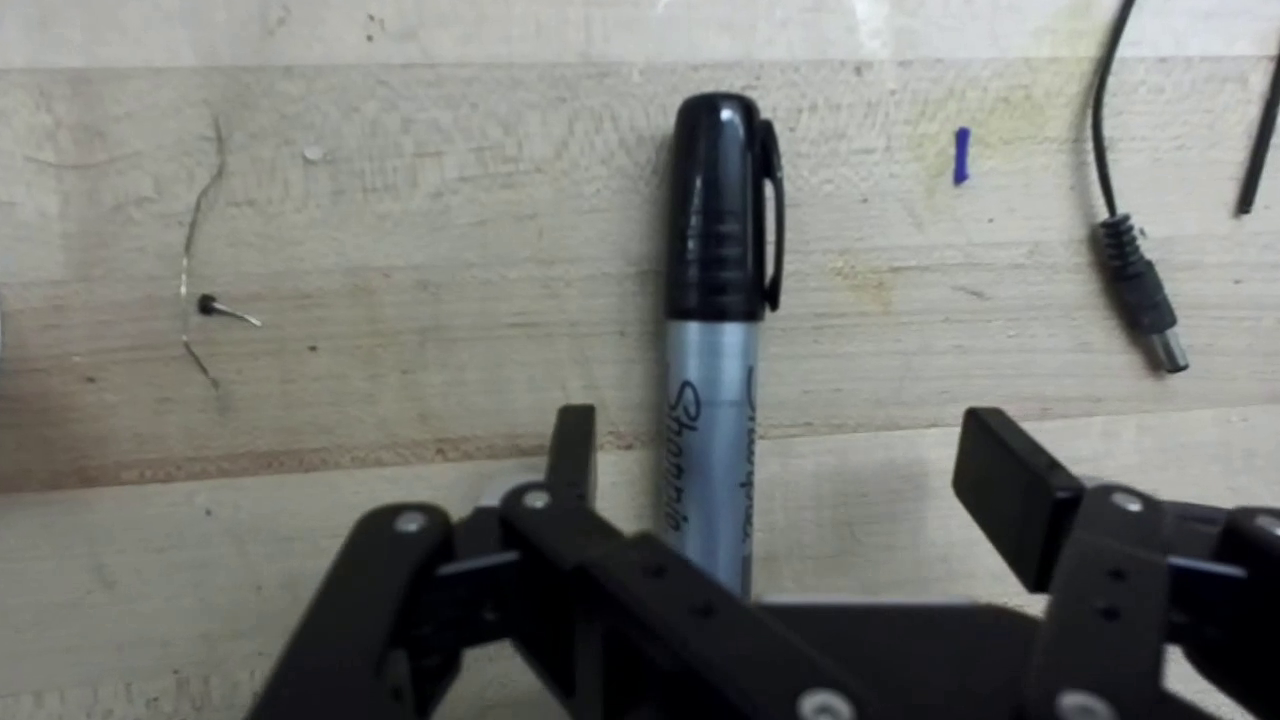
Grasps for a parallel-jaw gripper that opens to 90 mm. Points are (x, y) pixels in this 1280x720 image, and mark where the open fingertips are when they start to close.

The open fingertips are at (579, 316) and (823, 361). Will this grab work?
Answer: Yes

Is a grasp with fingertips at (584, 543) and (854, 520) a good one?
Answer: No

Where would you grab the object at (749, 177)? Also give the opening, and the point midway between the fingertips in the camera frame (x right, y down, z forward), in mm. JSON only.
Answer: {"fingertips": [[613, 338], [805, 343]], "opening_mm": 47, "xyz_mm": [16, -5, 176]}

